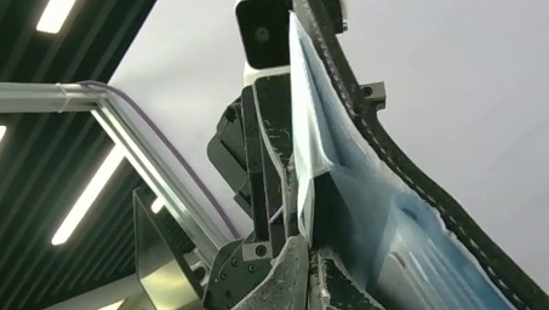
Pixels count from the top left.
Operator: Does the surface at (320, 259) appear deeper in the image than the surface at (104, 0)? (yes/no)
Robot: no
Operator: Does the surface at (371, 256) appear deeper in the image than the surface at (387, 42)? (yes/no)
Robot: no
Operator: Does the surface at (32, 290) appear deeper in the image than the surface at (330, 285)? (yes/no)
Robot: yes
